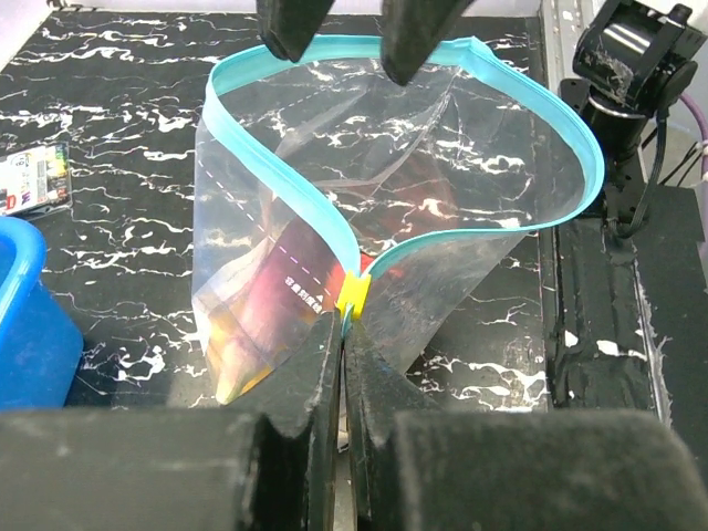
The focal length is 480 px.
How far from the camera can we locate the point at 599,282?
1.353ft

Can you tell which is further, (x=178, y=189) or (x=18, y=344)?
(x=178, y=189)

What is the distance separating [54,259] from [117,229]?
6.5 centimetres

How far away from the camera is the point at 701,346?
1.219ft

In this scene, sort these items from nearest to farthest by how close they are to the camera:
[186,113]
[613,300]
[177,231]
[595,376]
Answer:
[595,376]
[613,300]
[177,231]
[186,113]

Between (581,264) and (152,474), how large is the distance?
44.6 centimetres

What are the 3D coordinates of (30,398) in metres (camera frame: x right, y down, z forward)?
(-0.229, 0.094, 0.331)

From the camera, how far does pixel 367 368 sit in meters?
0.100

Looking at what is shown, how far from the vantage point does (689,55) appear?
0.376 m

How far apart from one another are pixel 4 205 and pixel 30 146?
105 millimetres

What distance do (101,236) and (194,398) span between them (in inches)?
8.26

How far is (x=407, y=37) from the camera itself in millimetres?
117

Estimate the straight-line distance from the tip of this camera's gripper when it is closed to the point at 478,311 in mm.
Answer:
277

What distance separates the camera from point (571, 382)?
368 millimetres

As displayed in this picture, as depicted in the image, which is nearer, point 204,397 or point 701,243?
point 204,397

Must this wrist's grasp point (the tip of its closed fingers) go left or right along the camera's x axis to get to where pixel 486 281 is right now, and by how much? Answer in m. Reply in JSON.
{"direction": "right", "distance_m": 0.119}

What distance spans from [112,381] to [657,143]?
50.1 centimetres

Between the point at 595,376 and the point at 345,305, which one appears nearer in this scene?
the point at 345,305

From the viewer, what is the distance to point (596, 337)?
386mm

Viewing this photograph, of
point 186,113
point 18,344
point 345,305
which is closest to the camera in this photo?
point 345,305

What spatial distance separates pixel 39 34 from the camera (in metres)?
0.691

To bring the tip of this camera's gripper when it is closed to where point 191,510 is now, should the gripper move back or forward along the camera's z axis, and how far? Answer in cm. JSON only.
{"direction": "back", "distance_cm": 11.7}

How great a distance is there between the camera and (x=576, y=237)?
439 mm

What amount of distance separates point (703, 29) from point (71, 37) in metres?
0.760

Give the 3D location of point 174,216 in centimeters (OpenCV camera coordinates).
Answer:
(-18.3, -5.0, 48.4)

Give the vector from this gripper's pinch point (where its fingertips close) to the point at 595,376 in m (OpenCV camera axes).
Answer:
(0.190, 0.066, 0.220)

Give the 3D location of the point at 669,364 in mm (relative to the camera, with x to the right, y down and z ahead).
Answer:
(243, 76, 366)
